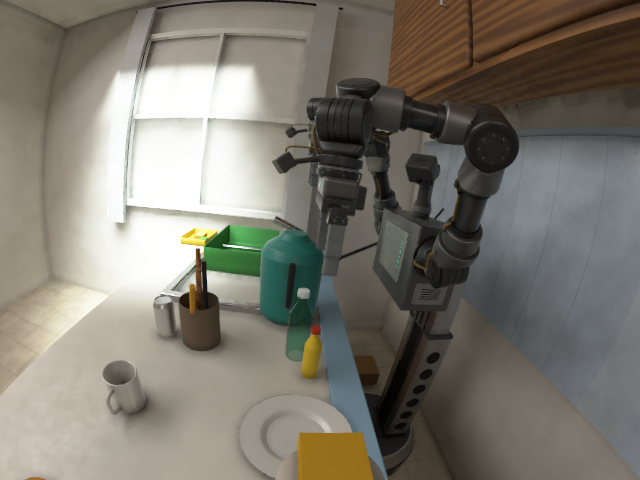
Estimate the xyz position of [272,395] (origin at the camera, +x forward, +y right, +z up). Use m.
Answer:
(0.580, -0.116, -0.381)

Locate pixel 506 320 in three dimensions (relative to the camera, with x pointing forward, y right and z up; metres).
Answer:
(0.938, 0.807, -0.348)

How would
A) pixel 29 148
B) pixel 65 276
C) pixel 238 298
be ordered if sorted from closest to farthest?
pixel 238 298 → pixel 29 148 → pixel 65 276

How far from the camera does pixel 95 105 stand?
172.2 cm

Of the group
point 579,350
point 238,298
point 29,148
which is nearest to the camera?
point 579,350

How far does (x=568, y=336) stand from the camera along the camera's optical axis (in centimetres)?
59.8

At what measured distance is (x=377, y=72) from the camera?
189.7cm

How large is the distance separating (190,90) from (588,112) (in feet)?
8.317

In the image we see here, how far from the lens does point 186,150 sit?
1954mm

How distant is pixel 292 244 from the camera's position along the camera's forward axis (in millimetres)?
853

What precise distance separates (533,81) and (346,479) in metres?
1.018

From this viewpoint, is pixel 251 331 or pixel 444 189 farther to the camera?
pixel 444 189

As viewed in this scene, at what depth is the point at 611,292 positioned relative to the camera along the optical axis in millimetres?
458

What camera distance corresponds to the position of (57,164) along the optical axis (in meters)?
1.809

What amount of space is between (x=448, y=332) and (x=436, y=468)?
96.5 cm

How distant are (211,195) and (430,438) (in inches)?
94.44

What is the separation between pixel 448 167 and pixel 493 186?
132.3 cm

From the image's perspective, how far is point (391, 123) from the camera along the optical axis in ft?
1.296

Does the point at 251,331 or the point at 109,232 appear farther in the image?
the point at 109,232

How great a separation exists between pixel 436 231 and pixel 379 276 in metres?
0.351

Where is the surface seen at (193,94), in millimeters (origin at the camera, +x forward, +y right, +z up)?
(1832, -1042, 1198)

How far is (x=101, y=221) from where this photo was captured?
79.87 inches

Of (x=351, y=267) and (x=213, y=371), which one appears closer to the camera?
(x=213, y=371)
